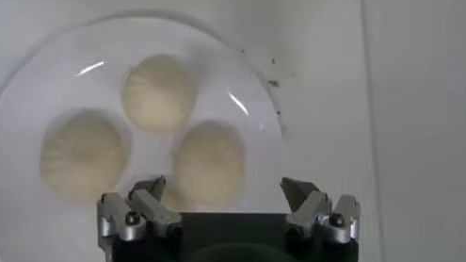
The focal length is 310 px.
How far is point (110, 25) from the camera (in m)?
0.31
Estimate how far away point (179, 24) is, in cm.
32.6
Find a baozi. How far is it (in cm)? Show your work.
Location: (157, 91)
Opposite edges: (136, 64), (181, 125)
Size in pixels = sqrt((181 - 136)^2 + (125 - 64)^2) = 76 px
True size: about 8.1 cm
Distance = focal length * true size / size in pixels = 310 * 8.1 / 76 = 33.0 cm
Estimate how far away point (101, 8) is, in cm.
33.7
